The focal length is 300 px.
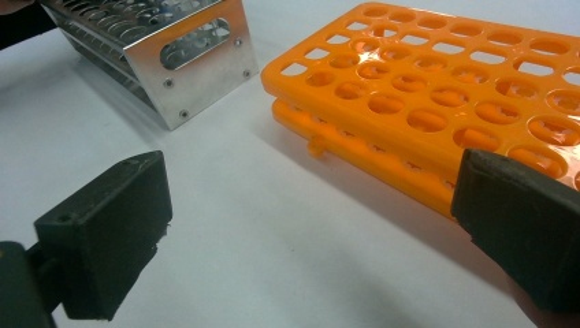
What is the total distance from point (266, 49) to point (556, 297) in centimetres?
30.5

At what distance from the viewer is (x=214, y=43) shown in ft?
0.795

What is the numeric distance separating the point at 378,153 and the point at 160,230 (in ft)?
0.388

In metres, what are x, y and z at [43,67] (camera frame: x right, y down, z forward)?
(-0.315, -0.123, 0.378)

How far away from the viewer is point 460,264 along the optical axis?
14.2 cm

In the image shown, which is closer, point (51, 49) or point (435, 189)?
point (435, 189)

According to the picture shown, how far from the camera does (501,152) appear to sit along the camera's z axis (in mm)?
121

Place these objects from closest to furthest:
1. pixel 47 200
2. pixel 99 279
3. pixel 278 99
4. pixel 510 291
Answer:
pixel 99 279
pixel 510 291
pixel 278 99
pixel 47 200

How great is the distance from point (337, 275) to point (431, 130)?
0.084m

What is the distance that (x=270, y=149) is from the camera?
215 millimetres

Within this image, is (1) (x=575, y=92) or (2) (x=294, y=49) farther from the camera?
(2) (x=294, y=49)

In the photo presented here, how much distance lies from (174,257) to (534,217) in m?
0.164

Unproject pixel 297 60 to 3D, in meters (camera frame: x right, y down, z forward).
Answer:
(0.005, -0.068, 0.197)

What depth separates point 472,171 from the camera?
0.079 m

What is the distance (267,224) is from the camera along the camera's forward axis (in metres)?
0.174

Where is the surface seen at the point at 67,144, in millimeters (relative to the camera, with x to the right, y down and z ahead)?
(-195, -17, 260)

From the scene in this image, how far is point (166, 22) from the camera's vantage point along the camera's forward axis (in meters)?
0.212

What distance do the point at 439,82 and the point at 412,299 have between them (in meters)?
0.110

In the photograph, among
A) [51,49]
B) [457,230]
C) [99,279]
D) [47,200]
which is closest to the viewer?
[99,279]

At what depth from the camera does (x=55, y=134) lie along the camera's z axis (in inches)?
10.78

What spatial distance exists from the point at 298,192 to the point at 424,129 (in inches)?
3.19

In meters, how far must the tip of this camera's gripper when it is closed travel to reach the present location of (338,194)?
0.072

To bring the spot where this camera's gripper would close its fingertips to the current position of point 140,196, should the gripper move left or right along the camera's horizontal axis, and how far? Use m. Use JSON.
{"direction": "left", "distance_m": 0.046}

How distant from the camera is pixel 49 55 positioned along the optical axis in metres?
0.401

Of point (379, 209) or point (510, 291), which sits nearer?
point (510, 291)

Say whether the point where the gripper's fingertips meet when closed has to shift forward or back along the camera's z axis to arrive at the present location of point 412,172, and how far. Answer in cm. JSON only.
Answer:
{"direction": "forward", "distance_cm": 3.7}

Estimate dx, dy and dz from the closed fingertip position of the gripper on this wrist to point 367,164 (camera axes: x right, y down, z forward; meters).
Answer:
(0.035, -0.006, 0.056)
